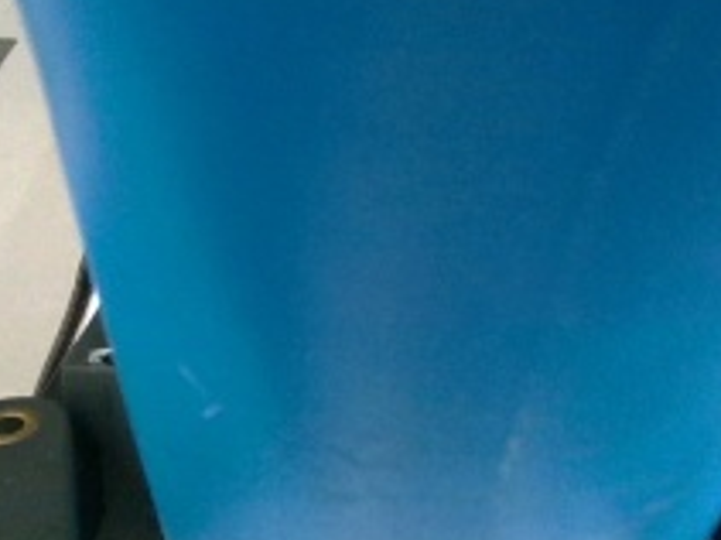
Operator: Less than 970 mm from the camera: is that where the surface at column 15, row 155 is?
Robot: Nope.
Operator: So how far away from us is the blue bottle near column 428, row 220 in this picture in millimeters? Answer in a sentence.
Robot: In this image, the depth of the blue bottle near column 428, row 220 is roughly 43 mm.
Operator: how far between the surface at column 189, row 439 and the blue bottle near column 428, row 220
Measure in millimeters. Answer in a sentence.
Robot: Measured point to point, the surface at column 189, row 439 and the blue bottle near column 428, row 220 are 30 mm apart.
Operator: depth from camera for the surface at column 630, row 507
Measure in millimeters. Answer in a sentence.
Robot: Measured from the camera, the surface at column 630, row 507 is 66 mm away.
Operator: Is distance camera to the surface at column 568, row 493 smaller than 100 mm?
Robot: Yep.
Operator: Where along the depth axis is the surface at column 333, row 309, counting from the camera in millimeters? Answer in a sentence.
Robot: The z-distance from the camera to the surface at column 333, row 309 is 48 mm.
Operator: how far apart the surface at column 568, row 493 and the surface at column 199, row 531
Measure in millimeters. Answer in a sentence.
Robot: The Euclidean distance from the surface at column 568, row 493 to the surface at column 199, row 531 measures 34 mm.
